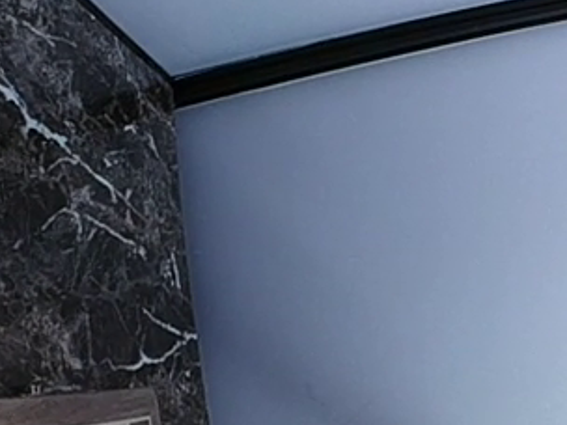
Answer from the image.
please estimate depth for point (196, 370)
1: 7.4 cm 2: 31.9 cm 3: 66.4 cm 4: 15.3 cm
3: 66.4 cm
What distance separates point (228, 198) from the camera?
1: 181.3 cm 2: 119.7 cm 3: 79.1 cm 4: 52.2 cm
3: 79.1 cm
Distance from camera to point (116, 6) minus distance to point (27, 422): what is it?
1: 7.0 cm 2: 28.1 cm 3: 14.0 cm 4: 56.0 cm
2: 28.1 cm
